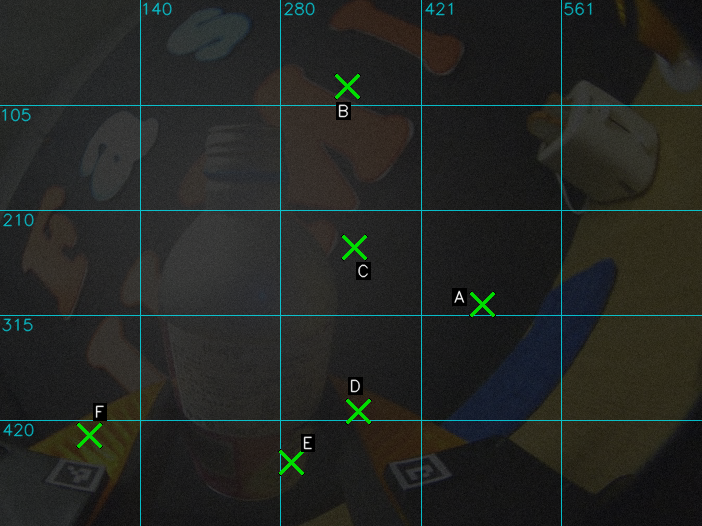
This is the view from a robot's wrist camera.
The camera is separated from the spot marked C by 49.9 centimetres.
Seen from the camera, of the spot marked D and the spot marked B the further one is the spot marked B.
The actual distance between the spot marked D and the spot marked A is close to 41.8 centimetres.
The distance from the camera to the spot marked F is 6.7 centimetres.
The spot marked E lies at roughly 12.4 centimetres from the camera.
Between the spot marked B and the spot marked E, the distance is 62.6 centimetres.
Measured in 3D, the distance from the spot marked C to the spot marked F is 44.9 centimetres.
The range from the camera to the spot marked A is 48.0 centimetres.
